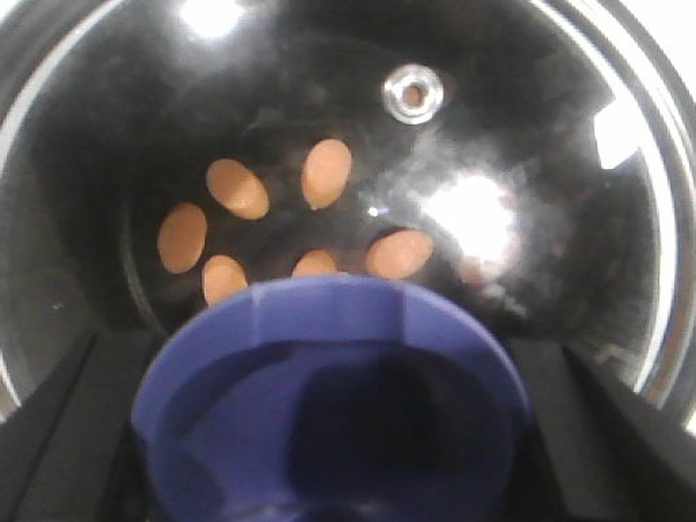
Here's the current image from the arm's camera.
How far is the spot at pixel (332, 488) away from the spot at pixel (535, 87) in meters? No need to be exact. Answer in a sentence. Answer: My estimate is 0.17 m.
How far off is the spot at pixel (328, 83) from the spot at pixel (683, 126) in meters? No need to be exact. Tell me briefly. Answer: roughly 0.12 m
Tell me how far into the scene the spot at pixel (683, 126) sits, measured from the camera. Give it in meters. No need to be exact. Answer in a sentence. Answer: It's roughly 0.23 m from the lens.
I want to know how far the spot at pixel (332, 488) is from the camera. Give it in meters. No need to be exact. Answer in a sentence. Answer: The camera is 0.10 m from the spot at pixel (332, 488).
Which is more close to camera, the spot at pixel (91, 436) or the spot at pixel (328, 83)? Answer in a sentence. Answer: I'd say the spot at pixel (91, 436).
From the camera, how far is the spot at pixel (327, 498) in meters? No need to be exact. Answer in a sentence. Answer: Its depth is about 0.10 m.
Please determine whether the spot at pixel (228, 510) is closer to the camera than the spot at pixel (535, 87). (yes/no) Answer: yes
